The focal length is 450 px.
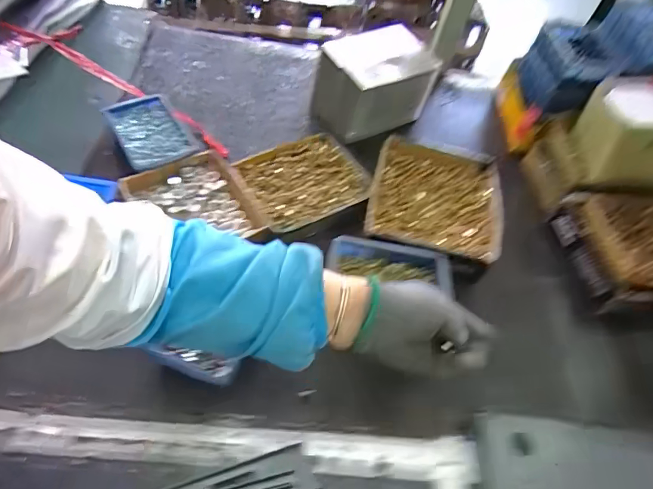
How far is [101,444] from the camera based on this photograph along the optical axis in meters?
0.446

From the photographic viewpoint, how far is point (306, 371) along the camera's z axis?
1.671ft

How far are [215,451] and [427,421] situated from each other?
0.764ft

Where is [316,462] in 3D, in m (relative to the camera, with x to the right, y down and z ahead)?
(-0.012, 0.224, 0.471)

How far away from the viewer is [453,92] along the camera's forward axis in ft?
2.922

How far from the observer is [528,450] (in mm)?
495

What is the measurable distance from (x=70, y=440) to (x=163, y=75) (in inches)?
25.15

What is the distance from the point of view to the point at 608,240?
2.147 feet

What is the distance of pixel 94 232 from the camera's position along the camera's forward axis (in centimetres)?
28.0

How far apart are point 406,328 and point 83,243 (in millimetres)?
281

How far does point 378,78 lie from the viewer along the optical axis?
0.690 meters

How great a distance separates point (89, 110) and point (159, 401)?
52.0cm

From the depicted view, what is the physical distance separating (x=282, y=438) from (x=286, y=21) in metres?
1.234

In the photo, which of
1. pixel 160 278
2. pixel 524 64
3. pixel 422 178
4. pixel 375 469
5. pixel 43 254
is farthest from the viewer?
pixel 524 64

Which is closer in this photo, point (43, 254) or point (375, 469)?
point (43, 254)

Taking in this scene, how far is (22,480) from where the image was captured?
416 mm

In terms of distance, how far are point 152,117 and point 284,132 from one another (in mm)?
211

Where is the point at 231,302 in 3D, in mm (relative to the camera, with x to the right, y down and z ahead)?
(-79, 48, 368)

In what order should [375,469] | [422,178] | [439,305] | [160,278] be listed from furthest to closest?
[422,178]
[375,469]
[439,305]
[160,278]

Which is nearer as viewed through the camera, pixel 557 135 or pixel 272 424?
pixel 272 424

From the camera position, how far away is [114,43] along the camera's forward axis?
2.800 feet

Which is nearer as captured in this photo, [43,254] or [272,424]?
[43,254]

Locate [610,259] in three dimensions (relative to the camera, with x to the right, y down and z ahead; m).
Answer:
(0.371, 0.019, 0.622)
